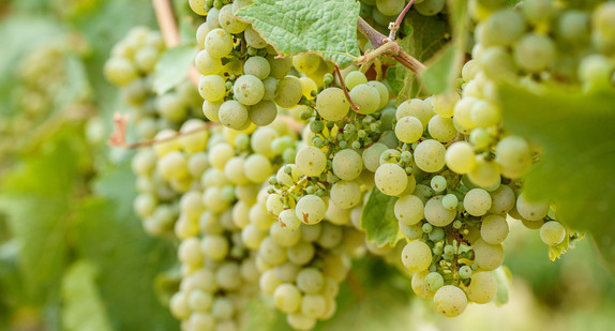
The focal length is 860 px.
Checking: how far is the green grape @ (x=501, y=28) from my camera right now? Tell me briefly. Maybe 26.2 centimetres.
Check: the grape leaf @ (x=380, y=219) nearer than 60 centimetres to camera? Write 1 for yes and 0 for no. 1
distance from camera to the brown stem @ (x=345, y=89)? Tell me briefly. The depth is 32.5 centimetres.
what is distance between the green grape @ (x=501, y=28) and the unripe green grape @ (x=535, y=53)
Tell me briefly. About 1.3 centimetres, straight-line.
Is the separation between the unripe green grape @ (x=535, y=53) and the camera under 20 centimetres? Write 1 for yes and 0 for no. 0
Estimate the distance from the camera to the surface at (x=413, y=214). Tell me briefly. I'd estimate 32.4 centimetres.
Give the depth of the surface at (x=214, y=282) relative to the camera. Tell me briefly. Close to 46.6 centimetres.
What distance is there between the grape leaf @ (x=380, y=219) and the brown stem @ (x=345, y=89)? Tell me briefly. Straight line: 6.6 centimetres.
